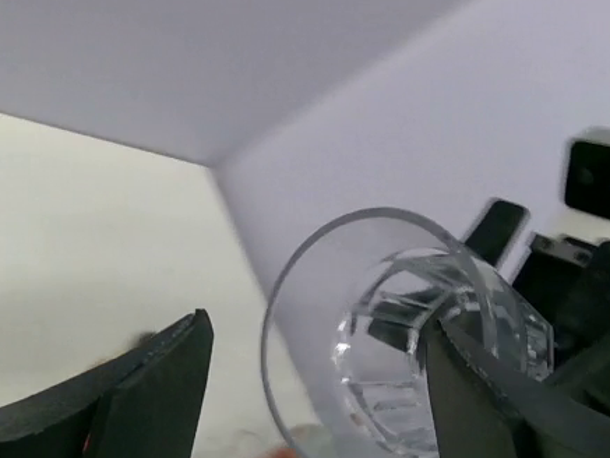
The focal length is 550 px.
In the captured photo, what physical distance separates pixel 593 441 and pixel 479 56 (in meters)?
0.882

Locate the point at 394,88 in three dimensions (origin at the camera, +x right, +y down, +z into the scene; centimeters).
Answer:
(15.0, -23.3, 91.7)

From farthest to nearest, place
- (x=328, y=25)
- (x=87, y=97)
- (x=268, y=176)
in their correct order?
(x=268, y=176) > (x=328, y=25) > (x=87, y=97)

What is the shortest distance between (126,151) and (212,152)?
19.1 cm

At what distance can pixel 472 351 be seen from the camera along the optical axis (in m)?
0.110

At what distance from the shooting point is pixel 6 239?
0.567m

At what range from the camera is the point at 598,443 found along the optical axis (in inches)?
2.50

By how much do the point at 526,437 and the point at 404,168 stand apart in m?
0.853

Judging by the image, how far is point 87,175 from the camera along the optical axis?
0.718 m

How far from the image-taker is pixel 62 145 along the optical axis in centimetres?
70.9

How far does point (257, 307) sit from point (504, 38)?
0.580 metres

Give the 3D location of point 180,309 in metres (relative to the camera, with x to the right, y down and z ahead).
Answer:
(-0.167, 0.109, 0.742)

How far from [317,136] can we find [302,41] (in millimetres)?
217

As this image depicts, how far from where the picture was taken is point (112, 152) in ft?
2.579

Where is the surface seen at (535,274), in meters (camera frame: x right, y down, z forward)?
(0.127, 0.025, 0.292)

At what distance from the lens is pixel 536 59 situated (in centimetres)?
82.1

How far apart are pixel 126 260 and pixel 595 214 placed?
566 mm

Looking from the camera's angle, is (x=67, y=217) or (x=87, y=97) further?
(x=87, y=97)

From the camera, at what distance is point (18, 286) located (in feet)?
1.811

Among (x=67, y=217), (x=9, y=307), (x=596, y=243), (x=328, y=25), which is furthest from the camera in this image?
(x=328, y=25)

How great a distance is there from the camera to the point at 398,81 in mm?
914

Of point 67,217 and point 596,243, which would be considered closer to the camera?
point 596,243

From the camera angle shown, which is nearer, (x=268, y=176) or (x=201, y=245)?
(x=201, y=245)
